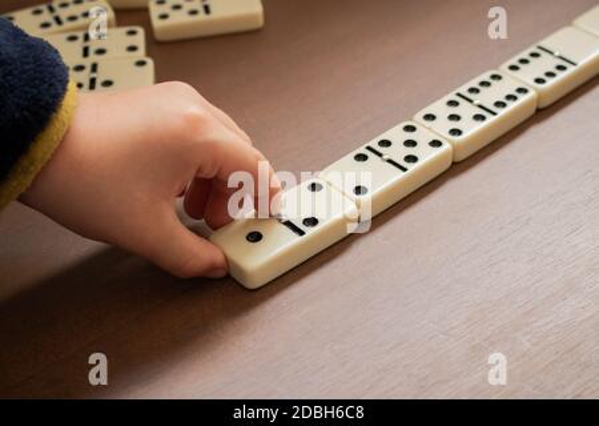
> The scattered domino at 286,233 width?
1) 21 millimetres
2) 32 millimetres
1)
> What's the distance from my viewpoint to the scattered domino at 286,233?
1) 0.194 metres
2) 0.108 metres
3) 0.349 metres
3)
